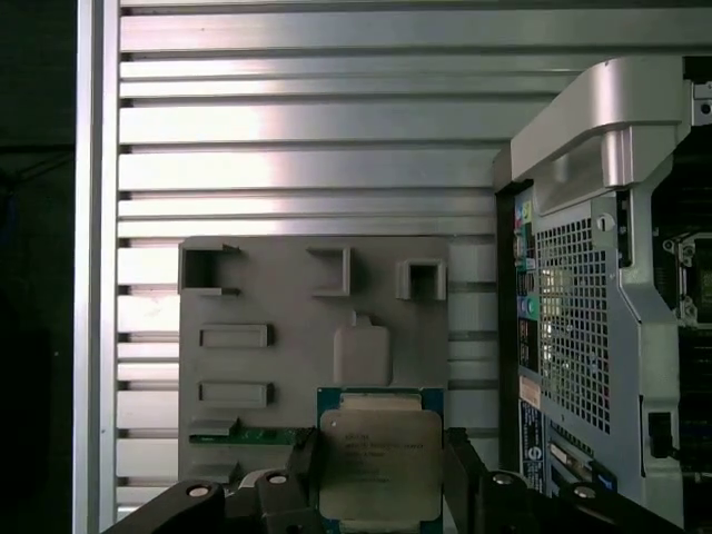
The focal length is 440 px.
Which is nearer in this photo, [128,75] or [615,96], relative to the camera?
[615,96]

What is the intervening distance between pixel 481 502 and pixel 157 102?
38.9cm

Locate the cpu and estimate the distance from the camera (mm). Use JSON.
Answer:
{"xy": [377, 462], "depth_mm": 151}

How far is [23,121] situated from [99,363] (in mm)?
1248

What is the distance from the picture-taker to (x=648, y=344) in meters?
0.190

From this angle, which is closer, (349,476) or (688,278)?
(349,476)

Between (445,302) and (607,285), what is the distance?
5.96 inches

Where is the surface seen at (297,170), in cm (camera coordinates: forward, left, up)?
(36.9, 4.7, 8.4)

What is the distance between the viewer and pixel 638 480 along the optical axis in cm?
19.4

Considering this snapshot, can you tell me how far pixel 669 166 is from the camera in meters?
0.207

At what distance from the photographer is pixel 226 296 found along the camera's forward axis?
1.183 ft

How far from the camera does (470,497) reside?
11.4cm

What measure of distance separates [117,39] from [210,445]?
1.155ft

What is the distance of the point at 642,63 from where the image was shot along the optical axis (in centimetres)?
19.4

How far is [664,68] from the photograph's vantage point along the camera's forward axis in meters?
0.193

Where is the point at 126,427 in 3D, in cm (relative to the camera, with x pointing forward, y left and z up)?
(36.5, 19.0, -13.0)

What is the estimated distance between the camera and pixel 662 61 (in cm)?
19.3
